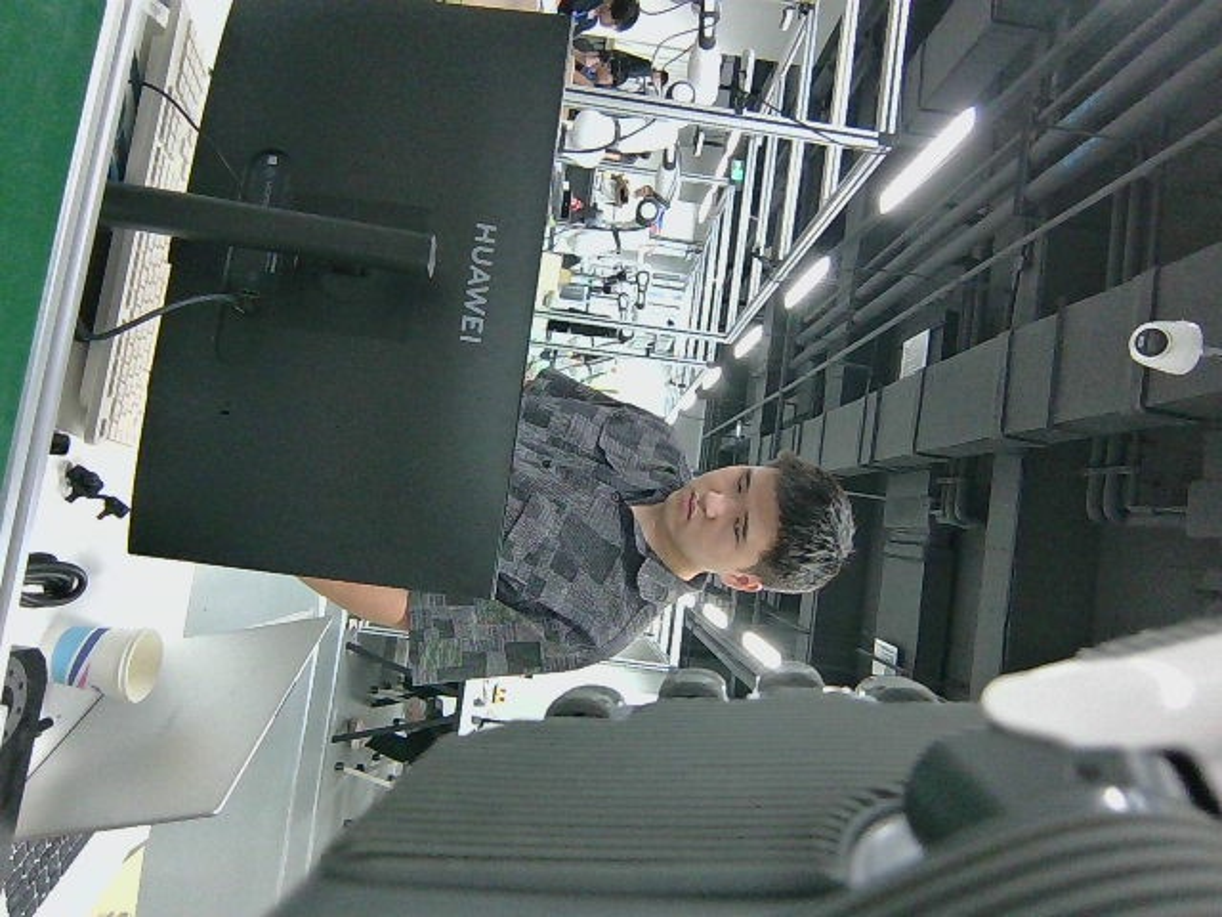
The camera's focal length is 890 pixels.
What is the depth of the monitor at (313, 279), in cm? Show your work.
Physical size ≈ 32.2 cm
Opposite edges: (171, 260), (531, 310)
Size in pixels = sqrt((531 - 171)^2 + (310 - 260)^2) = 363 px
Depth = focal length * physical size / size in pixels = 890 * 32.2 / 363 = 78.9 cm
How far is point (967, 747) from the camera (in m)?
0.083
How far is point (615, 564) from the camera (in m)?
1.154
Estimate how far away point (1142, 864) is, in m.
0.066
